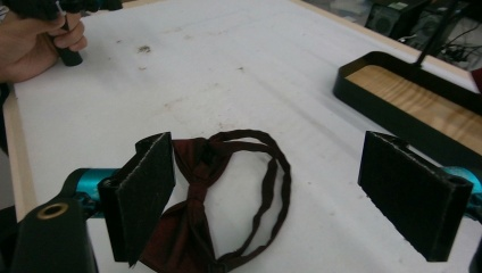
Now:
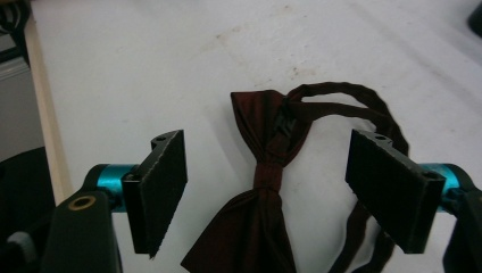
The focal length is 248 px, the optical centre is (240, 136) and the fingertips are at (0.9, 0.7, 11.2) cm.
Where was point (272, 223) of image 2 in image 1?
[196, 221]
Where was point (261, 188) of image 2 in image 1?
[189, 199]
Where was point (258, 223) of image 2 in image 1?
[186, 221]
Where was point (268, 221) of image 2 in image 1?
[194, 220]
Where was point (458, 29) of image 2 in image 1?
[327, 95]
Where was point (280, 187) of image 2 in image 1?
[204, 199]
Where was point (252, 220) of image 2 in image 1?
[182, 219]
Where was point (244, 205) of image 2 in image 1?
[178, 210]
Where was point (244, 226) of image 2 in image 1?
[177, 225]
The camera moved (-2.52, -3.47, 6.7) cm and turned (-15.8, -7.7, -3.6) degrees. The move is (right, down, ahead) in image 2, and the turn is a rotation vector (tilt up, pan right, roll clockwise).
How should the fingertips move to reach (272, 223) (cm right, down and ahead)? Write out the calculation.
Match in image 1: (196, 221)
Lens distortion: small
With the camera's turn undone = (196, 221) rotated by (15.8, 7.7, 3.6) degrees = (229, 147)
Disparity in y = 147 - 223 = -76 px
Pixels from centre = 147 - 136 = 11 px
Depth = (focal length × move down - pixels from centre × move ahead) / disparity = (248 × (-3.47) - 11 × 6.7) / (-76) = (-860.56 - 73.7) / (-76) = -934.26 / (-76) = 12.3 cm
Right of the camera = (x - centre x) × depth / focal length = (272 - 240) × 12.3 / 248 = 1.6 cm
Down from the camera = (y - centre y) × depth / focal length = (223 - 136) × 12.3 / 248 = 4.3 cm
Offset = (right, down, depth) - fingertips = (1.6, 4.3, 12.3) - (0.9, 0.7, 11.2) = (0.7, 3.6, 1.1) cm
Between the fingers? no
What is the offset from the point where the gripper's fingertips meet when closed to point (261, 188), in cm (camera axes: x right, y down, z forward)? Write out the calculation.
Match in image 1: (189, 199)
Lens distortion: small
With the camera's turn undone = (189, 199) rotated by (15.8, 7.7, 3.6) degrees = (223, 127)
Disparity in y = 127 - 188 = -61 px
Pixels from centre = 127 - 136 = -9 px
Depth = (focal length × move down - pixels from centre × move ahead) / disparity = (248 × (-3.47) - (-9) × 6.7) / (-61) = (-860.56 - (-60.3)) / (-61) = -800.26 / (-61) = 13.1 cm
Right of the camera = (x - centre x) × depth / focal length = (261 - 240) × 13.1 / 248 = 1.1 cm
Down from the camera = (y - centre y) × depth / focal length = (188 - 136) × 13.1 / 248 = 2.7 cm
Offset = (right, down, depth) - fingertips = (1.1, 2.7, 13.1) - (0.9, 0.7, 11.2) = (0.2, 2.0, 1.9) cm
Between the fingers? no
